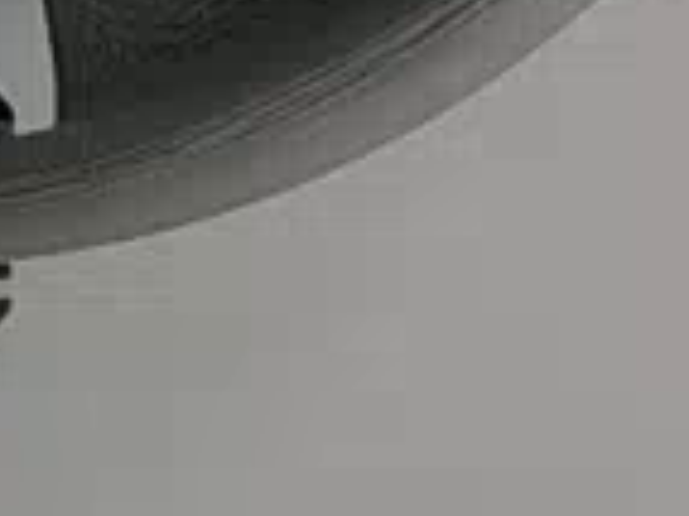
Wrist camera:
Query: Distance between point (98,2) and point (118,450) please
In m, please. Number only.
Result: 0.175
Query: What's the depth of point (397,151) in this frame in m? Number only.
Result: 0.281
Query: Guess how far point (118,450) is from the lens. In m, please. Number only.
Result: 0.292
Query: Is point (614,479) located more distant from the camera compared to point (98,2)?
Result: yes
